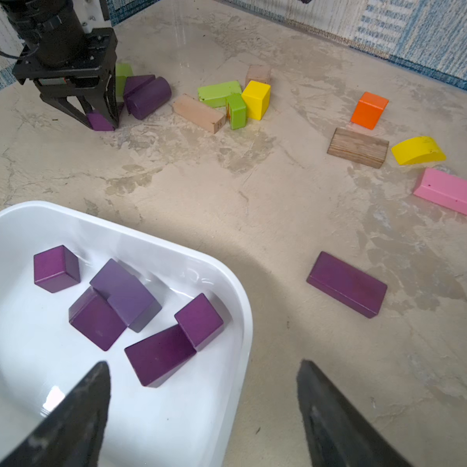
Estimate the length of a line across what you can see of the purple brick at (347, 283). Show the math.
Real size ≈ 3.2 cm
Edges: (339, 301), (356, 268)
Size in pixels = √((356 - 339)² + (301 - 268)²) = 37 px
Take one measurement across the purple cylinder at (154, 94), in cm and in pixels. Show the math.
Real size ≈ 6.7 cm
Edges: (129, 111), (169, 85)
Size in pixels = √((169 - 129)² + (111 - 85)²) = 48 px
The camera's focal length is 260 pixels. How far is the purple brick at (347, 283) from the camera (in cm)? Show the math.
Distance = focal length × real size / size in pixels = 260 × 3.2 / 37 = 22.5 cm
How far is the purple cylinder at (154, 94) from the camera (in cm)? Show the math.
Distance = focal length × real size / size in pixels = 260 × 6.7 / 48 = 36.3 cm
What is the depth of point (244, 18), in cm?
48.8
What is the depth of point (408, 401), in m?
0.201
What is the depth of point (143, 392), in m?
0.216
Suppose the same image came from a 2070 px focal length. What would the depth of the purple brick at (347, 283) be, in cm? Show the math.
Distance = focal length × real size / size in pixels = 2070 × 3.2 / 37 = 179.0 cm
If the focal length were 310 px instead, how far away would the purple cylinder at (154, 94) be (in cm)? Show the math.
Distance = focal length × real size / size in pixels = 310 × 6.7 / 48 = 43.3 cm
